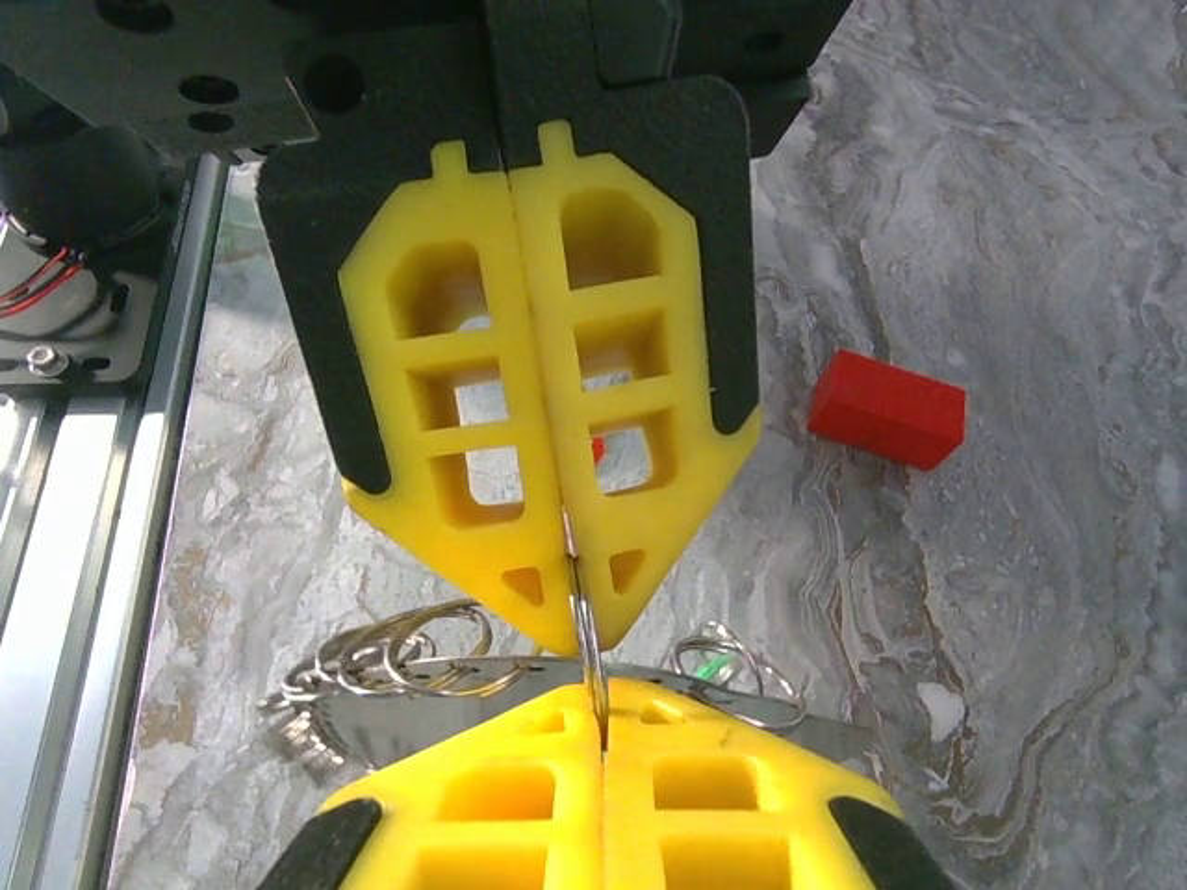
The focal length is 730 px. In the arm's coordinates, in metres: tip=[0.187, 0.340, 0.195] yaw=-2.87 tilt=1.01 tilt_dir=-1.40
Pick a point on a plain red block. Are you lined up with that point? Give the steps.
Plain red block: pixel (889, 410)
Spot straight below the gripper: (524, 828)
Error right in the image: about 0.149 m
Error up in the image: about 0.155 m
Image right, in the arm's axes = (cos(yaw), sin(yaw)) = (cos(-2.87), sin(-2.87)) = (-0.963, -0.268)
Image up, in the arm's axes = (-sin(yaw), cos(yaw)) = (0.268, -0.963)
Move = error right * image right + error up * image up = 0.149 * (-0.963, -0.268) + 0.155 * (0.268, -0.963) = (-0.102, -0.189) m
New position = tip + move = (0.187, 0.340) + (-0.102, -0.189) = (0.085, 0.151) m
Length of the move = sqrt((-0.102)^2 + (-0.189)^2) = 0.215 m
Lined up (within 0.02 m)? 0.215 >= 0.02, so no
